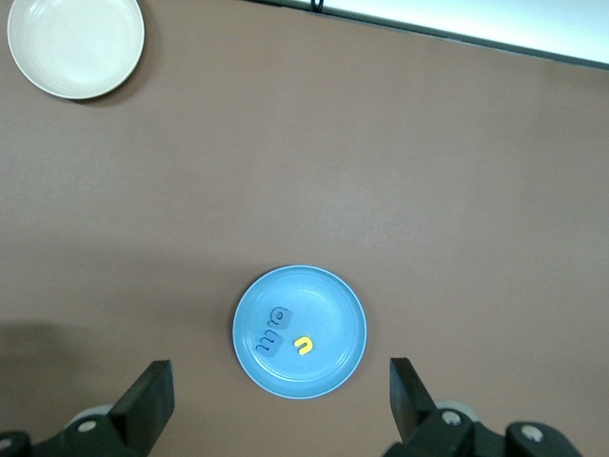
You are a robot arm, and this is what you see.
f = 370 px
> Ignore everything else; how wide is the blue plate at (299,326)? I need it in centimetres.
~19.5 cm.
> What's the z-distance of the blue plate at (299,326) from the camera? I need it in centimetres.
~55.7 cm.
